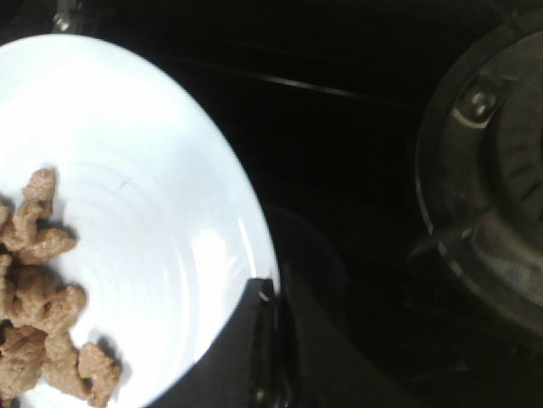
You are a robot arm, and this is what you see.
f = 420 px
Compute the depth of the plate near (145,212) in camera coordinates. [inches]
5.8 inches
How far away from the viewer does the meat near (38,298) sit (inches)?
5.9 inches
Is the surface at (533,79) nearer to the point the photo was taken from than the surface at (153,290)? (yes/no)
no
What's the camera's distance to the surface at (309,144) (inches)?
10.2 inches
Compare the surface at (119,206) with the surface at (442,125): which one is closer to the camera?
the surface at (119,206)
